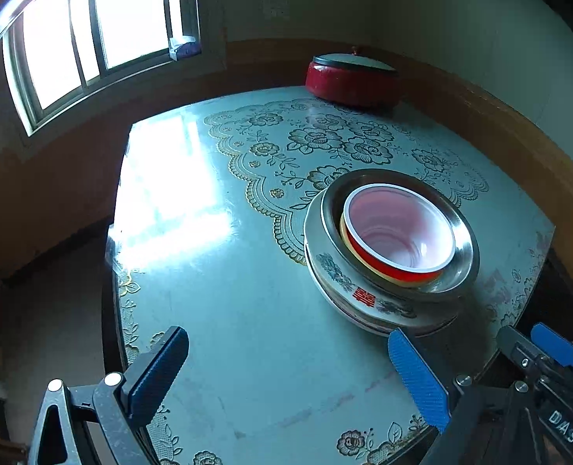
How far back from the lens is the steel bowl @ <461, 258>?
About 19.6 cm.
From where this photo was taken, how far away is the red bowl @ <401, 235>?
About 25.0 cm.
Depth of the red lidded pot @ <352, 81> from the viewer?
About 58.9 cm.
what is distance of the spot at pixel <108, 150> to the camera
About 107.6 cm.
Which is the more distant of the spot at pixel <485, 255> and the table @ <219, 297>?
The spot at pixel <485, 255>.
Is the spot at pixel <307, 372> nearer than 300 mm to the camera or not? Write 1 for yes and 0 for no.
1
